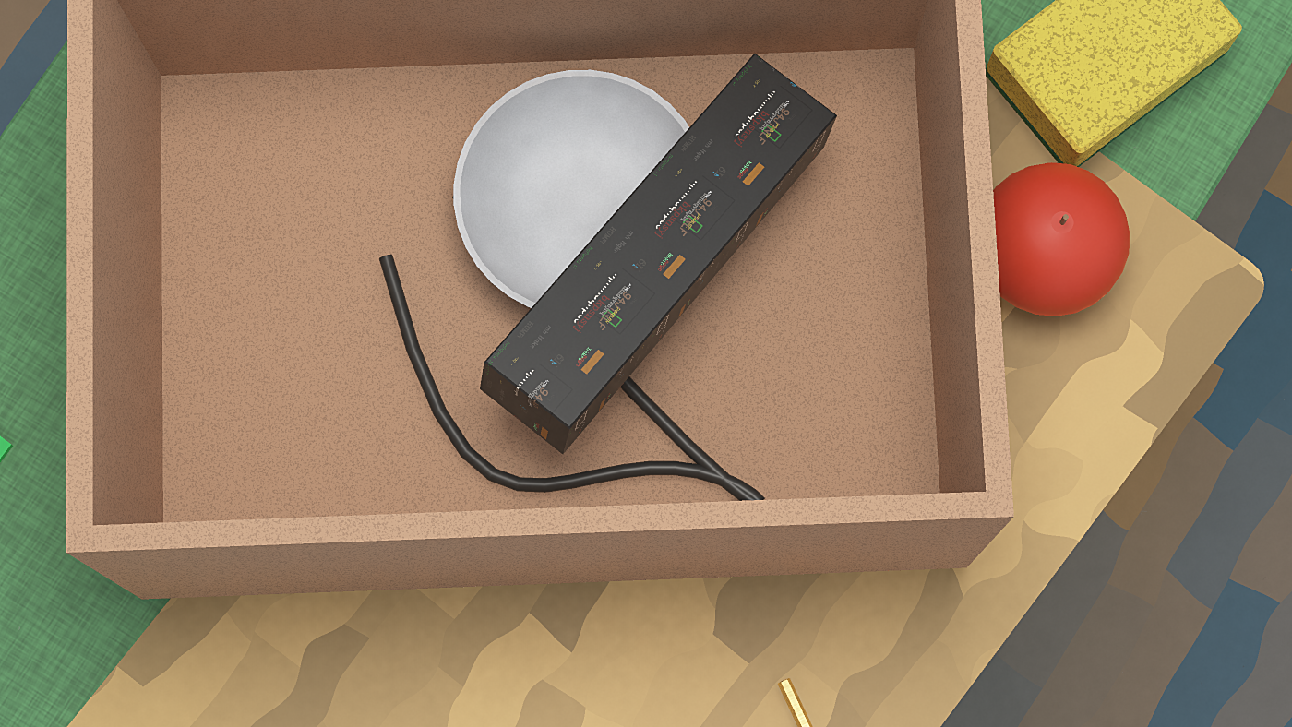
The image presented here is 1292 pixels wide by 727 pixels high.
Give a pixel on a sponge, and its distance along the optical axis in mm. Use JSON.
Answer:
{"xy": [1105, 65], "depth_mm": 1299}

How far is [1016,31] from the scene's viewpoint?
1303 millimetres

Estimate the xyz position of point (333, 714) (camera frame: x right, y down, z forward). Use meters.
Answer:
(-0.143, 0.160, 1.279)

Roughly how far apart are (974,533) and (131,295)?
1.253 ft

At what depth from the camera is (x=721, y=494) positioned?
50.99 inches

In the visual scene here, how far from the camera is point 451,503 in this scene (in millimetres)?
1295

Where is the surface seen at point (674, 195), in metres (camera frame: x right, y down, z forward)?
(0.012, -0.075, 1.244)

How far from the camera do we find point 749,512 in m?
1.12

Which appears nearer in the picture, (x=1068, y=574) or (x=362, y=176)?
(x=362, y=176)

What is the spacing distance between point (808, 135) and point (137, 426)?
32.6 cm

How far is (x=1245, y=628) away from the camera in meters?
2.03

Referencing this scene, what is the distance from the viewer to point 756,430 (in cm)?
130.1

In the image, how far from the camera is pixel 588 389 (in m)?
1.21

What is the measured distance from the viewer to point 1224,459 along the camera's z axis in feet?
6.74

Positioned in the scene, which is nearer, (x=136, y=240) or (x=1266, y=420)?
(x=136, y=240)

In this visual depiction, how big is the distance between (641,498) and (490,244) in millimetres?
137

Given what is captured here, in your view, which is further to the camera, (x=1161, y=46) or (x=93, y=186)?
(x=1161, y=46)

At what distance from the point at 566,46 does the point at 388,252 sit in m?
0.13
